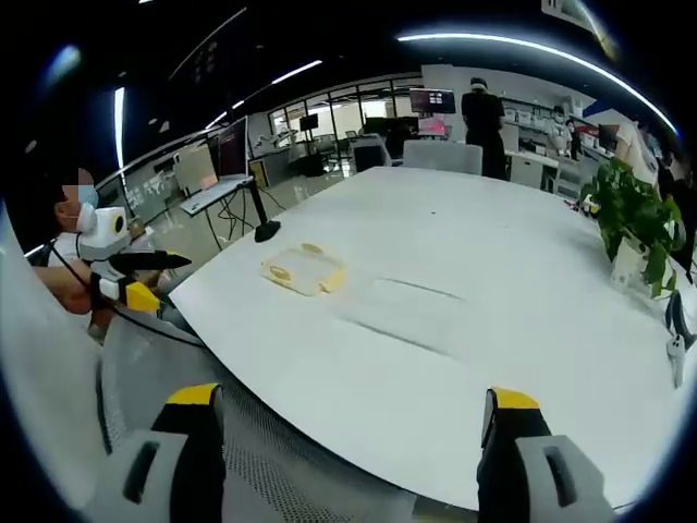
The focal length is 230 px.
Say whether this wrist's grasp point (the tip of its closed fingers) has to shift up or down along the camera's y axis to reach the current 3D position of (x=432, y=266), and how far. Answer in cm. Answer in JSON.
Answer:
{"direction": "up", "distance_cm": 7.5}

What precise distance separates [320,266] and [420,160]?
3.204 ft

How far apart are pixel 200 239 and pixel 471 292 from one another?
3420 mm

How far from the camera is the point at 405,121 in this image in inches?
110.29

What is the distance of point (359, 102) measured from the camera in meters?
4.11

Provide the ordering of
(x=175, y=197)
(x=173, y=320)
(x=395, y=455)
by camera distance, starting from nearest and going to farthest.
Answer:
(x=395, y=455), (x=173, y=320), (x=175, y=197)

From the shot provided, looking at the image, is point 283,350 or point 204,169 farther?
point 204,169

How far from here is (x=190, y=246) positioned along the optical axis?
8.575ft

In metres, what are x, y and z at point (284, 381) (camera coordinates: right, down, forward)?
(-0.085, 0.137, 0.269)

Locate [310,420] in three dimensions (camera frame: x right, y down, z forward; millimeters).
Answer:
(-45, 164, 224)

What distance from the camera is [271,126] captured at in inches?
201.45

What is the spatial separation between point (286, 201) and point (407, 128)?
218.9cm

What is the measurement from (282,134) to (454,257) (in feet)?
19.69

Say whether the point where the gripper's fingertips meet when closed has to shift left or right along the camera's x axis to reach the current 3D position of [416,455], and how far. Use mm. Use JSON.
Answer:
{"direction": "right", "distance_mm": 57}

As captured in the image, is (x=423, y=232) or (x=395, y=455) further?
(x=423, y=232)

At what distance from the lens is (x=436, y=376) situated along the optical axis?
0.24m

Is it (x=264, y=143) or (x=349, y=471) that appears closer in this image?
(x=349, y=471)

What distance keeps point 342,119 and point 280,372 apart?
5791 millimetres

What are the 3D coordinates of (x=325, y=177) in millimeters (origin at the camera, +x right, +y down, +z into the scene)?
(-513, -2076, 4434)

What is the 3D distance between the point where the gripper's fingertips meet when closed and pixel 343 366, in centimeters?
16.4

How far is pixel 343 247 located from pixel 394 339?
268mm

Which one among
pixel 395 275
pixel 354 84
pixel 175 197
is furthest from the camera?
pixel 175 197

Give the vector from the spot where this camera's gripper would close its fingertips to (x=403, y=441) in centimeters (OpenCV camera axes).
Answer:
(4.5, 11.7, 6.2)

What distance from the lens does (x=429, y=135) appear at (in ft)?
8.07

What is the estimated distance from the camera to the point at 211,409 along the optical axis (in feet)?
0.23

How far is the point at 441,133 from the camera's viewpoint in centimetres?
236.9

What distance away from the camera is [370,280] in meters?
0.41
